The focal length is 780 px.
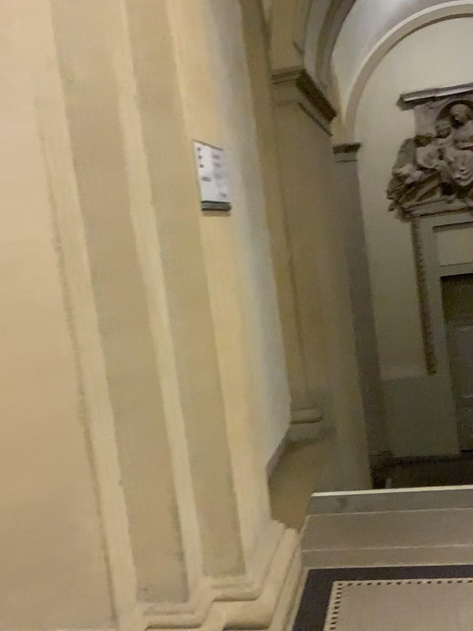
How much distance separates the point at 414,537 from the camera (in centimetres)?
353

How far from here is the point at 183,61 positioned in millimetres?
2830

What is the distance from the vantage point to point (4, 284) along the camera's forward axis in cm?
241

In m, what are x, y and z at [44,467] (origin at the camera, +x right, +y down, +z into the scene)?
(-0.60, 0.48, 2.46)

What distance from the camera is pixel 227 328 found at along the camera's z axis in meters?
2.91

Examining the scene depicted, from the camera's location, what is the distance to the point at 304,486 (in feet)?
15.3

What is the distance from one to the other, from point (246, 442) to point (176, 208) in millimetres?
992

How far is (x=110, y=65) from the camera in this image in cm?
250

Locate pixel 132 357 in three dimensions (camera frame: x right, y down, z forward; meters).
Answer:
(-0.34, 0.14, 2.57)

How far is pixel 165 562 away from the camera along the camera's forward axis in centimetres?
269

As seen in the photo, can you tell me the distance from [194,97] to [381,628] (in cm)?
206

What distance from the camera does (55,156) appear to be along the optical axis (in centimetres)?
241

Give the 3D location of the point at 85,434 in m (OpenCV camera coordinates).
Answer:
(-0.47, 0.37, 2.45)

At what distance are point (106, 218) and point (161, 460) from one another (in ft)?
2.71

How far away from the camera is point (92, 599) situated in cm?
250
